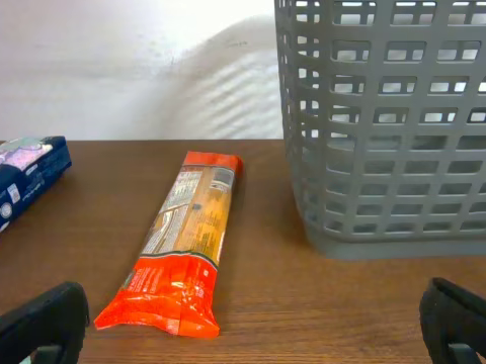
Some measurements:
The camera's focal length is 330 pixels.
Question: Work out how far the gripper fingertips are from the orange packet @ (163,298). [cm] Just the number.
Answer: 19.4

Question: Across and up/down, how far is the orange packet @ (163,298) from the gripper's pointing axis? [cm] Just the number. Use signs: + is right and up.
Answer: -7.8, -12.7

